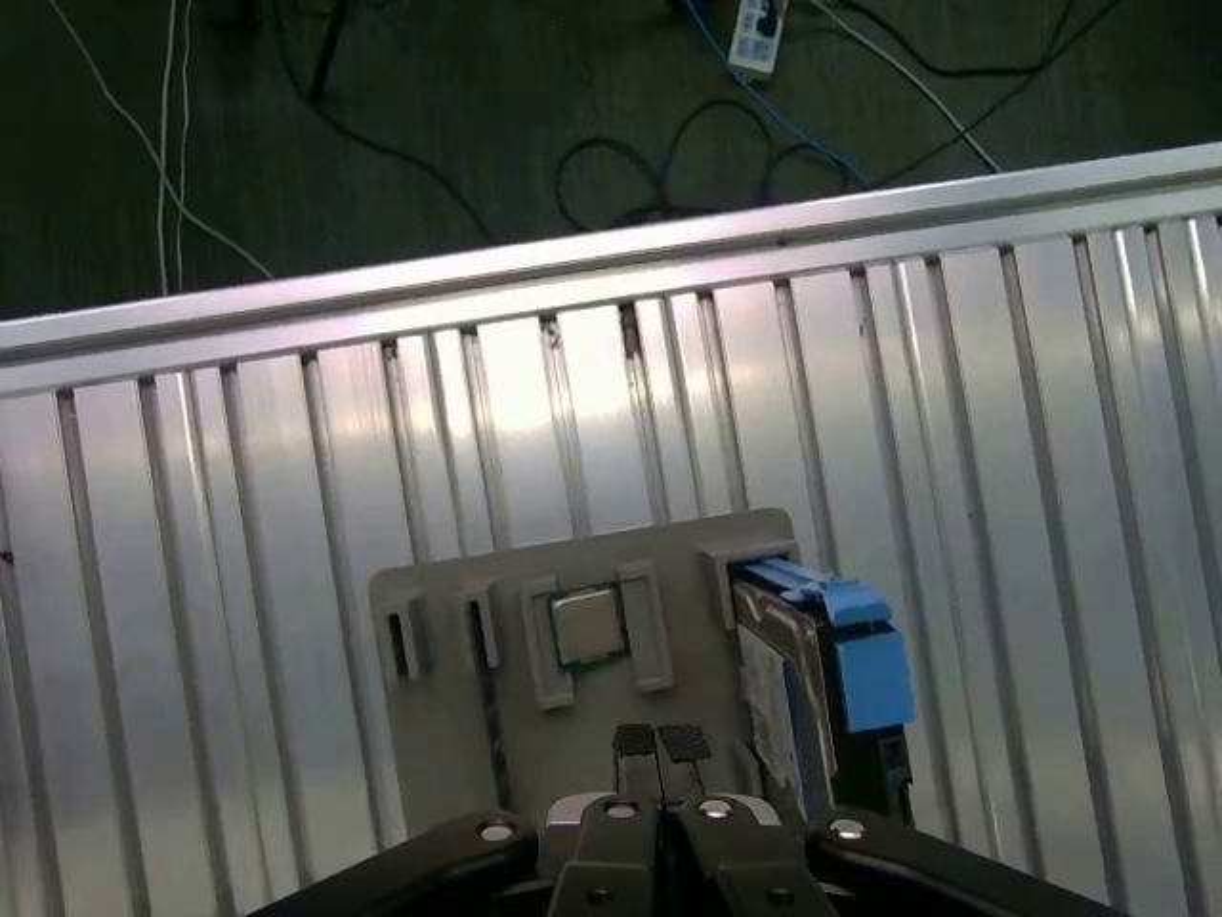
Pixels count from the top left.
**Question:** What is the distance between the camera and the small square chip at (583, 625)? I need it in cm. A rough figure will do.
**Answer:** It's 36 centimetres away.

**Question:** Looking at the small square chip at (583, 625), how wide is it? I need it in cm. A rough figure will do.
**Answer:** Probably around 3 centimetres.

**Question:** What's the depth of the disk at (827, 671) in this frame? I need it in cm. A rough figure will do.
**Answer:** 22 centimetres or so.

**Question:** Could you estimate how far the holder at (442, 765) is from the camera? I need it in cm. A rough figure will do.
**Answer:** Estimated at 36 centimetres.

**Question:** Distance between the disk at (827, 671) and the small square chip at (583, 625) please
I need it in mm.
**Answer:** 155 millimetres or so.

